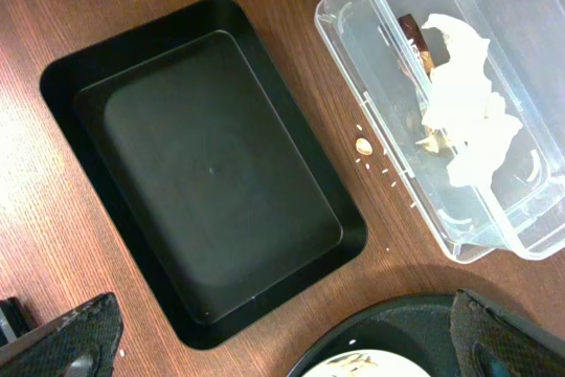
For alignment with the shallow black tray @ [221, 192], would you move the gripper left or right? Left for the shallow black tray @ [221, 192].
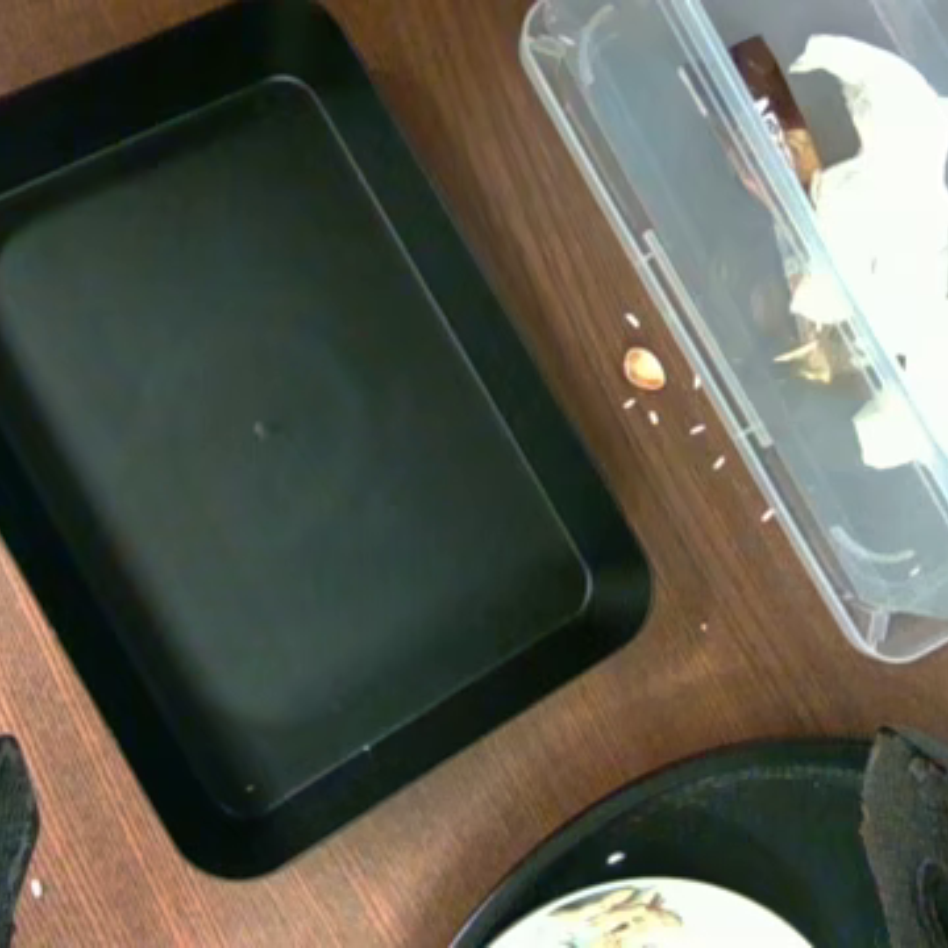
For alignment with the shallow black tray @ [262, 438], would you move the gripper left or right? Left for the shallow black tray @ [262, 438].
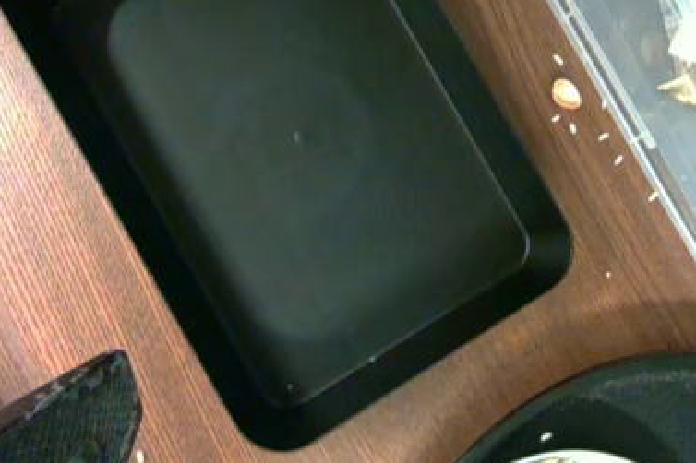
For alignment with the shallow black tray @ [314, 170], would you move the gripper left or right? Left for the shallow black tray @ [314, 170].
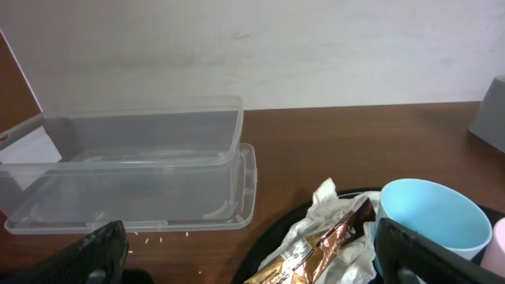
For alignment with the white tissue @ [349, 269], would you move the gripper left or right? Right for the white tissue @ [349, 269].
